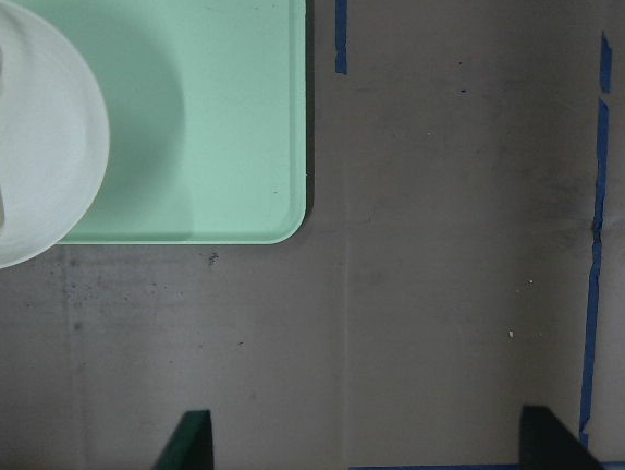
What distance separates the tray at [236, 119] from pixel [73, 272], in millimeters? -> Straight line: 201 millimeters.
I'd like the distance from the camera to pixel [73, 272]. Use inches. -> Somewhere near 18.1 inches.
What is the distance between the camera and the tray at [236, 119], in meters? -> I'd estimate 0.444 meters.
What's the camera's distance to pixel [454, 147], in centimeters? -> It's roughly 44.5 centimeters from the lens.
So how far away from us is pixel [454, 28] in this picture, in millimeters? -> Looks like 433 millimeters.
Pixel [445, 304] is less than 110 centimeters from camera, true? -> Yes
